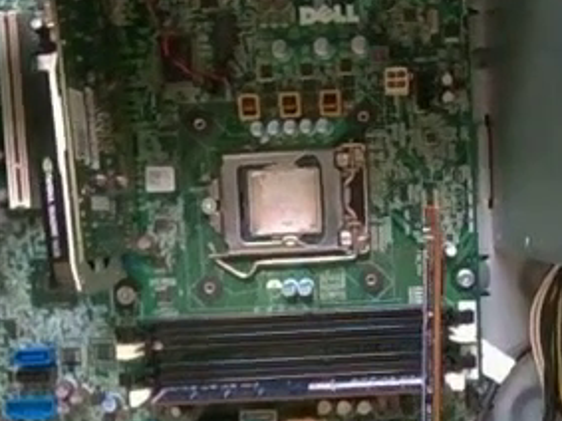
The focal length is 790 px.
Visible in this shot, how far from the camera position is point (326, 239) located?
35.8 cm

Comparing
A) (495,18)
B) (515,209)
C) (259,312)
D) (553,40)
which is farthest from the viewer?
(259,312)

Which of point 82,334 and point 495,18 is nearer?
point 495,18

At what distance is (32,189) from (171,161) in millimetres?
62

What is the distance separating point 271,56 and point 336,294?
11.3 centimetres

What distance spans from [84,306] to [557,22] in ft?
0.81

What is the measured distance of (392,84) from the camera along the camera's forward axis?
0.35 m

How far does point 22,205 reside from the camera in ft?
1.19

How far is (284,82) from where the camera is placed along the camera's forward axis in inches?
14.37

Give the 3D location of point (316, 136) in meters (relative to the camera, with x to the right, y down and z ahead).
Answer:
(0.017, -0.034, 0.362)

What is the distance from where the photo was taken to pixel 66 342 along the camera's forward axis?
375mm

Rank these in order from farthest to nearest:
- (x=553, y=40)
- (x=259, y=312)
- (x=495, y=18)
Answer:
(x=259, y=312), (x=495, y=18), (x=553, y=40)

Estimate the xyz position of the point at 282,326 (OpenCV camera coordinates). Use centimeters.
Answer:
(0.1, 5.3, 35.9)

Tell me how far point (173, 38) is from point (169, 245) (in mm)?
94

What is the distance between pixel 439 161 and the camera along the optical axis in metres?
0.36

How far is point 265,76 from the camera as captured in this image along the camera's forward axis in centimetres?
36.6

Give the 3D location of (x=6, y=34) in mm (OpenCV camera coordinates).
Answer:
(-119, -76, 363)

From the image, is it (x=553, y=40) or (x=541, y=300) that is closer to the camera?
(x=553, y=40)

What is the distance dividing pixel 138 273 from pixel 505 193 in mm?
171

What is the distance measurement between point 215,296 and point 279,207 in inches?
2.03

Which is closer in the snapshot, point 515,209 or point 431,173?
point 515,209

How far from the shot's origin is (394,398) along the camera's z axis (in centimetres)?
35.4

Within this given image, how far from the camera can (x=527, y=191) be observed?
28.4 centimetres
